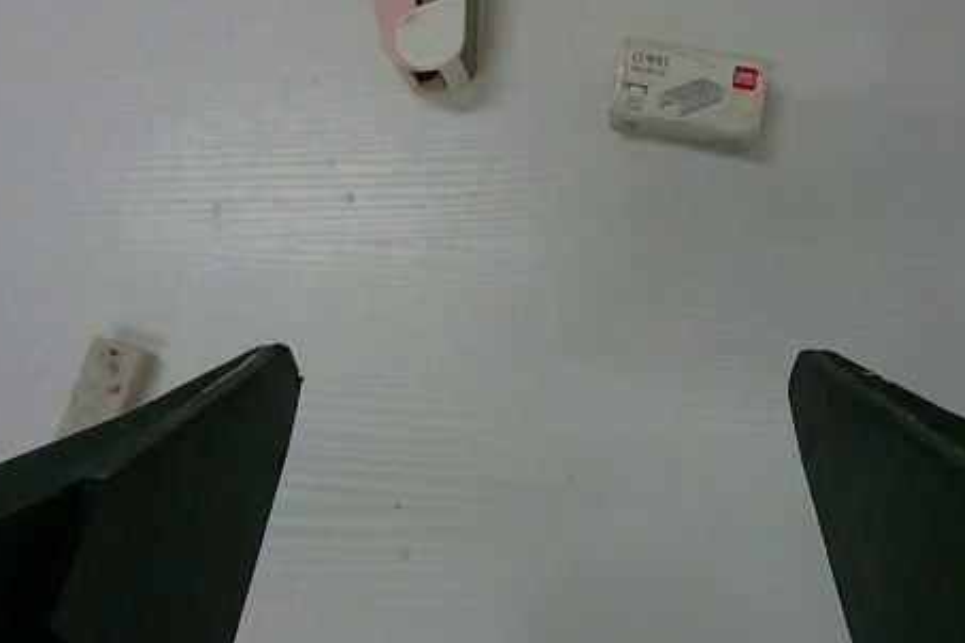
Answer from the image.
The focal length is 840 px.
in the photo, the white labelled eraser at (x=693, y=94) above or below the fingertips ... above
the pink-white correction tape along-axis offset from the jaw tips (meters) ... 0.183
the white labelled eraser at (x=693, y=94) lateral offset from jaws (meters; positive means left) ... -0.054
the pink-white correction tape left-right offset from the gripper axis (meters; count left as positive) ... +0.041
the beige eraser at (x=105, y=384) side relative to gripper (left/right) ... left
